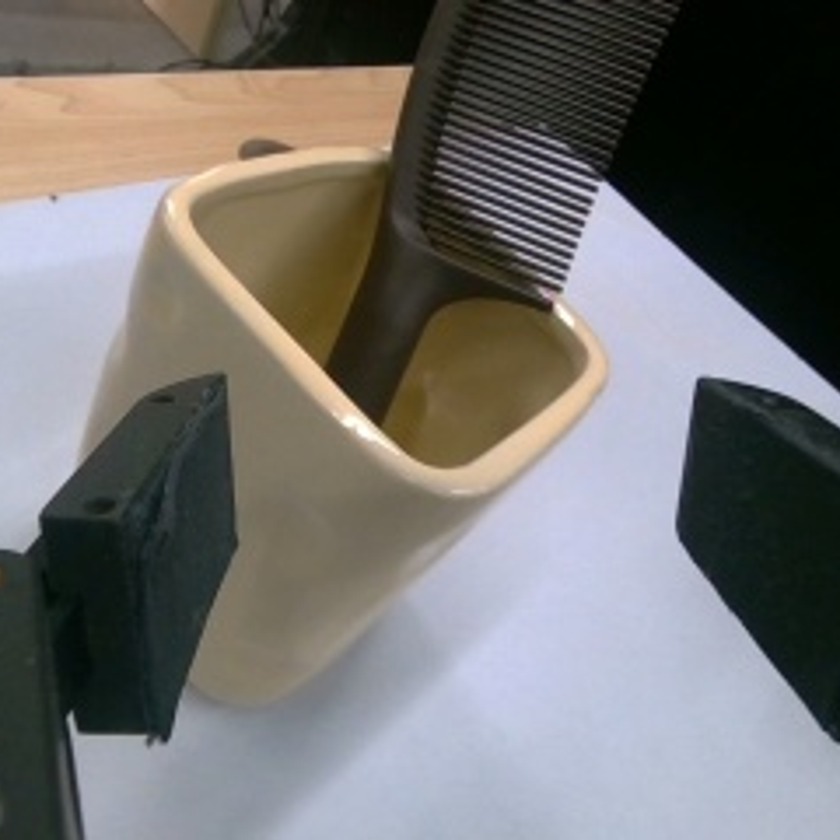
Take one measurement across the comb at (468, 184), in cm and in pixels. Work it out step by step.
True span ~ 4.6 cm
Endpoints: (395, 154), (578, 231)
Span in pixels = sqrt((578 - 395)**2 + (231 - 154)**2) = 199 px
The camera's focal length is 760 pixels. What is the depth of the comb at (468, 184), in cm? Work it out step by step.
Depth = focal length * true span / span in pixels = 760 * 4.6 / 199 = 17.6 cm
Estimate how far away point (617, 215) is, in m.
0.526
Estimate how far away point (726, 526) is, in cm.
9.9
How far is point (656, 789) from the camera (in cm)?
24.5
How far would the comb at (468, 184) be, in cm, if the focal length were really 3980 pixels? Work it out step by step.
Depth = focal length * true span / span in pixels = 3980 * 4.6 / 199 = 92.0 cm
